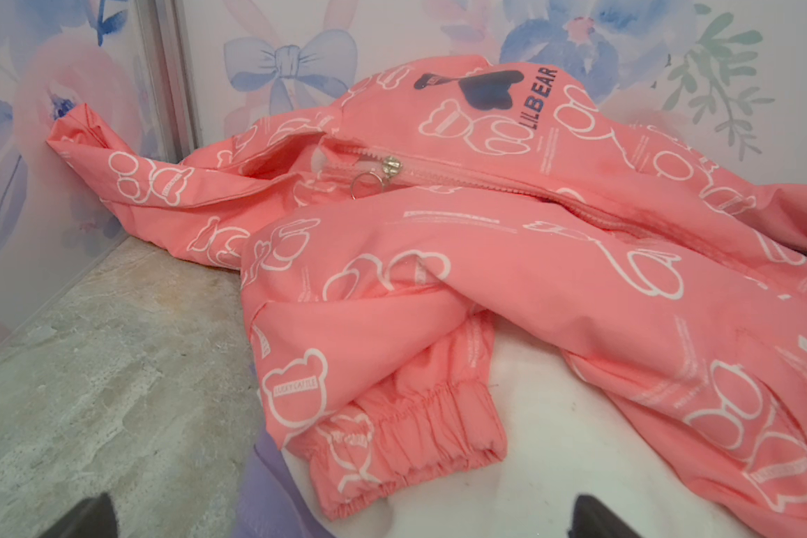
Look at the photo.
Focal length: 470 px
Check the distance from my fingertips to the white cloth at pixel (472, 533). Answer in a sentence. It measures 0.097 m.
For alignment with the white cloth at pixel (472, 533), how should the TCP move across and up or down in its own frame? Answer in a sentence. Go 0.049 m to the right and 0.071 m down.
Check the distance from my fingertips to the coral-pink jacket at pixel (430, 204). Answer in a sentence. It measures 0.156 m.
